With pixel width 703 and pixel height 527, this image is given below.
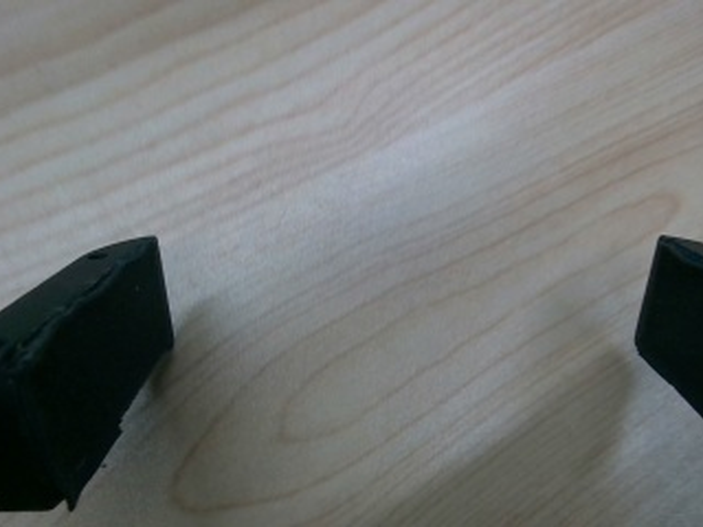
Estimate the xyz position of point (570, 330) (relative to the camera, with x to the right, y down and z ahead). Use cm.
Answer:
(4.6, 1.4, 9.8)

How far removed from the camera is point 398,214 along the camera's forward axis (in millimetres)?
107

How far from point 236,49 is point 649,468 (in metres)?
0.13

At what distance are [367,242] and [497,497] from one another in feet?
0.18

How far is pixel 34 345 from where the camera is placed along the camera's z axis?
0.06 m

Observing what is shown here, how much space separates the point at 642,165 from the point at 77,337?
12.3cm

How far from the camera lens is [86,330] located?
0.07m

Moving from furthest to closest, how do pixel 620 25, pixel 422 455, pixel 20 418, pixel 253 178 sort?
pixel 620 25
pixel 253 178
pixel 422 455
pixel 20 418

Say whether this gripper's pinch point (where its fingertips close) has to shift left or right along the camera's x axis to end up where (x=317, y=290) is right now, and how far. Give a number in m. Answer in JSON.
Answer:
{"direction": "left", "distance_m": 0.022}

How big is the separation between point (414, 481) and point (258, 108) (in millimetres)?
91

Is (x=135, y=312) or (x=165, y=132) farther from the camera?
(x=165, y=132)

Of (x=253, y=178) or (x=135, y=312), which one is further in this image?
(x=253, y=178)

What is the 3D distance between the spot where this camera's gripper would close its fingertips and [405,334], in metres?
0.02

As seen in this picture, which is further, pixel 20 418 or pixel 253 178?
pixel 253 178

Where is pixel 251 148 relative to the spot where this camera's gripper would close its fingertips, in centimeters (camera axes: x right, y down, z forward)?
(-3.8, -3.4, 0.1)

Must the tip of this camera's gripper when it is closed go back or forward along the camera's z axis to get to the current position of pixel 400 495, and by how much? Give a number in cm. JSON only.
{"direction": "back", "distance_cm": 2.6}

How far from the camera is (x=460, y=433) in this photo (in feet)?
0.29

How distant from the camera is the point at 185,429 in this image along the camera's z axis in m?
0.09

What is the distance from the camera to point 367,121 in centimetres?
11.7

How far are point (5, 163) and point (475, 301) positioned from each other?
0.11 meters

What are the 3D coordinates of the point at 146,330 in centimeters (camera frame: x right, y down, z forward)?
(-3.3, 1.1, 7.7)

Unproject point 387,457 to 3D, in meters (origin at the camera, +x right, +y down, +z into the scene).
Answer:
(0.007, 0.036, 0.088)

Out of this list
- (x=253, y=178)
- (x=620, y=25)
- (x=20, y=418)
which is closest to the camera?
(x=20, y=418)

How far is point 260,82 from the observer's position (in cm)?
12.1

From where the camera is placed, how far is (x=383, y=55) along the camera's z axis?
0.12 meters

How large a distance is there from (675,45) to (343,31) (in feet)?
0.30

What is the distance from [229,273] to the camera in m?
0.10
